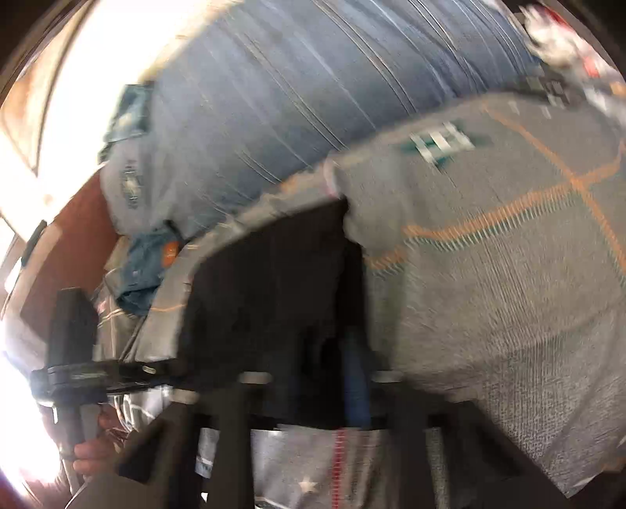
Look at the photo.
- which one is more distant the surface at (x=399, y=113) or the surface at (x=161, y=271)
- the surface at (x=161, y=271)
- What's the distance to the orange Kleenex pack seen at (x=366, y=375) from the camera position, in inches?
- I'd need a view that shows the orange Kleenex pack, and this one doesn't.
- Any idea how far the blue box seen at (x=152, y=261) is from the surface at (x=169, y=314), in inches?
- I don't see any blue box in this image.
- How far from the camera would you say the blanket seen at (x=509, y=274) is, in inches?
- 3.8 inches
